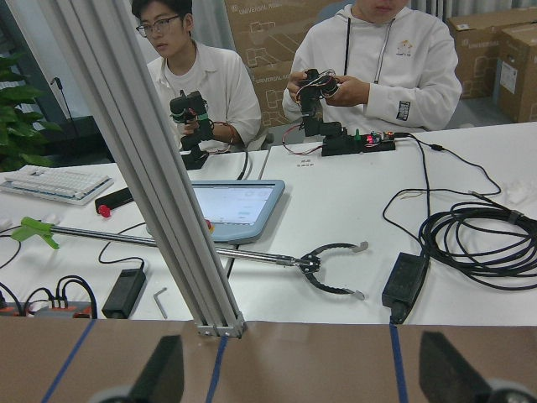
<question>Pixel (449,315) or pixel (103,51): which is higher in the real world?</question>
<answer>pixel (103,51)</answer>
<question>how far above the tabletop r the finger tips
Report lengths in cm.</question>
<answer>41 centimetres</answer>
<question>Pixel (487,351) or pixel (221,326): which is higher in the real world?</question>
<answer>pixel (221,326)</answer>
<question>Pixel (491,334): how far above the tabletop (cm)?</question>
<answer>8 centimetres</answer>
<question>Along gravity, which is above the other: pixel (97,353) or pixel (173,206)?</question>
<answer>pixel (173,206)</answer>
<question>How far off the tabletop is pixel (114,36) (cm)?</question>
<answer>50 centimetres</answer>
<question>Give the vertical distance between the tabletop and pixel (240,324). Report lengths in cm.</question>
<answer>10 centimetres</answer>
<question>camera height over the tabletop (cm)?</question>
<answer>55 centimetres</answer>
